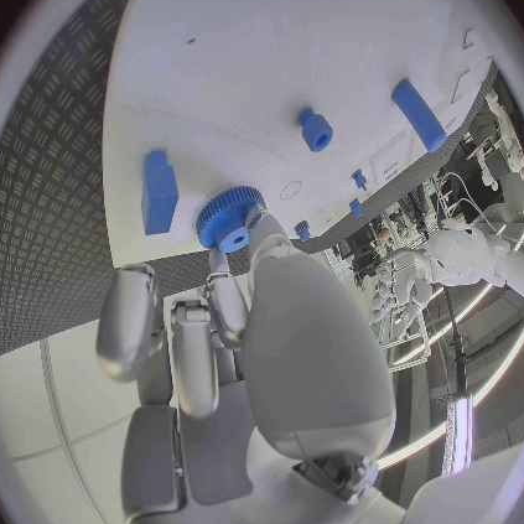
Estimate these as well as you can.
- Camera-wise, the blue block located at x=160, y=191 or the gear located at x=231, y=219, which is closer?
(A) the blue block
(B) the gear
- (A) the blue block
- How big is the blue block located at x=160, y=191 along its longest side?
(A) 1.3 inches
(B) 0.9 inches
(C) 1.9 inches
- (A) 1.3 inches
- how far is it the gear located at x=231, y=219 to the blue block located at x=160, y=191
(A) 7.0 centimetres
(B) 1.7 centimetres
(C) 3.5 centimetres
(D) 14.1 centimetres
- (A) 7.0 centimetres
